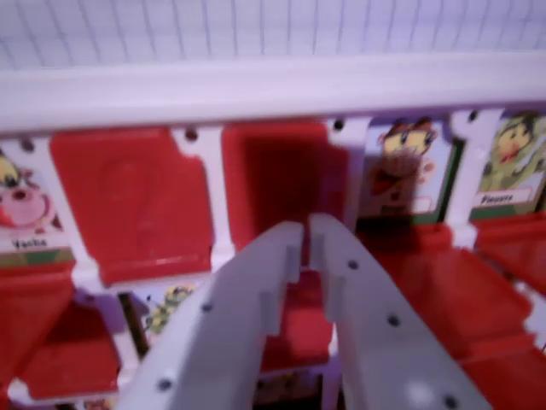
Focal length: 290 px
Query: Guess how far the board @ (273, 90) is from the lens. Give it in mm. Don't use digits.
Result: Fifty-six millimetres
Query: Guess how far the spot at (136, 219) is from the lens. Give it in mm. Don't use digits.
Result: Sixty-five millimetres
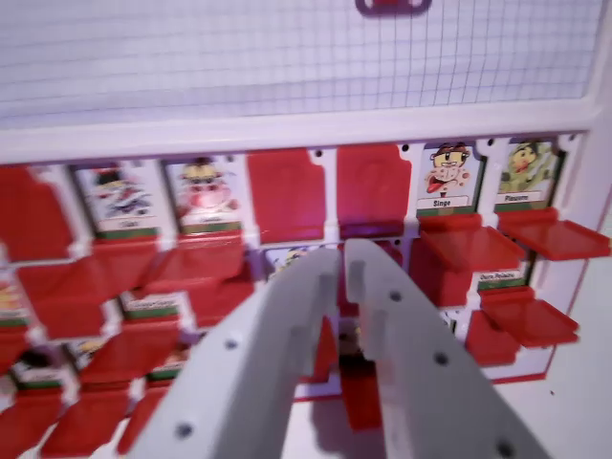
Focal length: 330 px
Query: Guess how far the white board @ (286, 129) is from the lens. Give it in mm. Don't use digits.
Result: One hundred eleven millimetres
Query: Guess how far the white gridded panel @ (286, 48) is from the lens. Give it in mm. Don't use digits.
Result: One hundred three millimetres
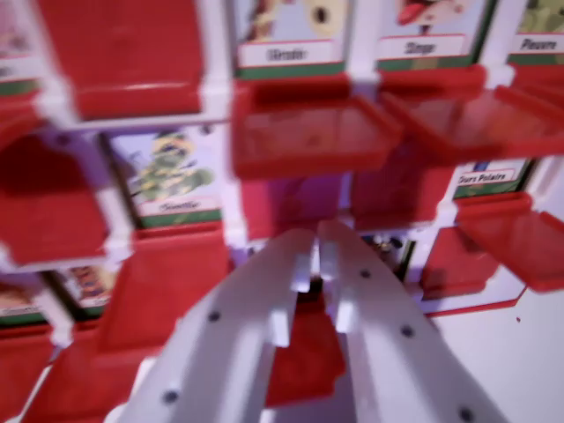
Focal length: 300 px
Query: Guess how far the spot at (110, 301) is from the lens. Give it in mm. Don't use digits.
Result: Seventy-one millimetres
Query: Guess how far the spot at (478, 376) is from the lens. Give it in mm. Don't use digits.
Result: One hundred thirty-three millimetres
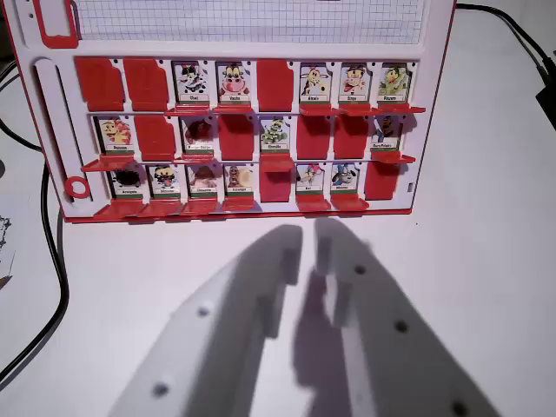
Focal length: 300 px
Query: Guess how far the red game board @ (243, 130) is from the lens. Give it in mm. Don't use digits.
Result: Two hundred forty-one millimetres
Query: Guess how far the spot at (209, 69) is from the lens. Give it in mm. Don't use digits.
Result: Two hundred twenty-two millimetres
